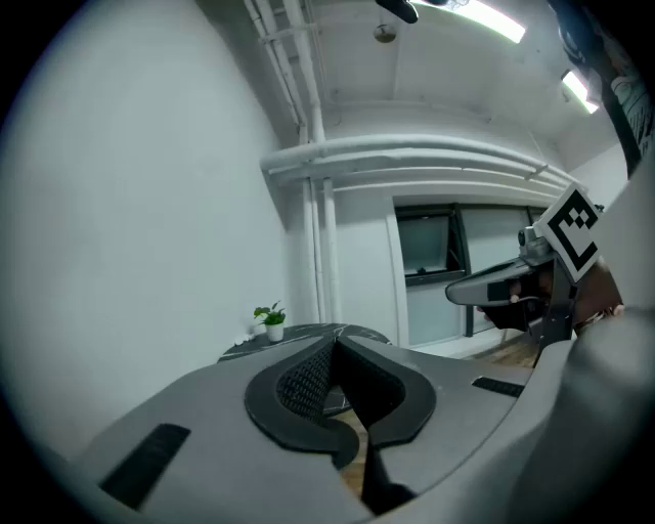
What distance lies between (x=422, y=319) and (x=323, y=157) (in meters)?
1.900

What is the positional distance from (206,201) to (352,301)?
1.287m

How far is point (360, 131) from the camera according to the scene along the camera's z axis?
141.4cm

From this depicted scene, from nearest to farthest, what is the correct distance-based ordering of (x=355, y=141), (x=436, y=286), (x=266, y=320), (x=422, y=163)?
(x=266, y=320)
(x=355, y=141)
(x=422, y=163)
(x=436, y=286)

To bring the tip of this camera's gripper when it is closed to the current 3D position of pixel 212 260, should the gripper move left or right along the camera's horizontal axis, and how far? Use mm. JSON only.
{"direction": "left", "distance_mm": 571}

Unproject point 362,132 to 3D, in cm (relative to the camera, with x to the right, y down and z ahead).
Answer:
(36.5, -144.5, 141.2)

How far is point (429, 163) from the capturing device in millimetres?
1112

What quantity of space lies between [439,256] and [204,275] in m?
2.275

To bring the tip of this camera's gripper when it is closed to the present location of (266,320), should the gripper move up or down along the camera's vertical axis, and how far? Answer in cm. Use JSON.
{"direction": "down", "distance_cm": 26.6}

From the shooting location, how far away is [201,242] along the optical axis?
57.5 cm

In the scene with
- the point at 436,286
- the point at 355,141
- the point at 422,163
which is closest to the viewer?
the point at 355,141

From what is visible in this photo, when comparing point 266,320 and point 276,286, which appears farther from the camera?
point 276,286

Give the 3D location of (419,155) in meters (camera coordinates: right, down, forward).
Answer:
(0.768, -0.925, 1.073)

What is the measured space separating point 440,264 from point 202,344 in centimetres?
234.3

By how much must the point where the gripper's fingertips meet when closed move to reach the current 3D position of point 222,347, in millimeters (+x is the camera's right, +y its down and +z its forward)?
(-535, 367, 504)

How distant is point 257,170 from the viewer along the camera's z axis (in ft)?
3.435

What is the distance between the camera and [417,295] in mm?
1584

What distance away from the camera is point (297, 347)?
9.1cm

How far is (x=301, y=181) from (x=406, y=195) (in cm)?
106.5

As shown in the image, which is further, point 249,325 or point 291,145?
point 291,145

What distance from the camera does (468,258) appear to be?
1447 millimetres

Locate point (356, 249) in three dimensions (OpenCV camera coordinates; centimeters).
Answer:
(24.7, -11.8, 141.8)

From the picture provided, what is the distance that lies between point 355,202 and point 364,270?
679 millimetres

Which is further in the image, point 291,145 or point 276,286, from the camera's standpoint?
point 291,145

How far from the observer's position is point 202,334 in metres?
0.517

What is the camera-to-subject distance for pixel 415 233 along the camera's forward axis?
1.708 metres

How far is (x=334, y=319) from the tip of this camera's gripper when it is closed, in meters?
1.189
